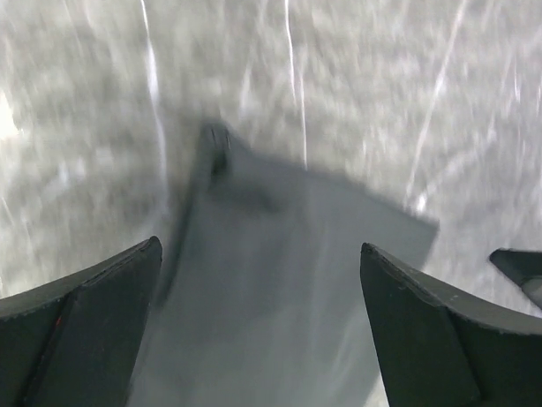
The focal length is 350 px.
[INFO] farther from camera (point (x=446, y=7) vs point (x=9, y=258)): point (x=446, y=7)
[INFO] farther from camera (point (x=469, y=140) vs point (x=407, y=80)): point (x=469, y=140)
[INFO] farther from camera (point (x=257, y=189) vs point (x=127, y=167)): point (x=257, y=189)
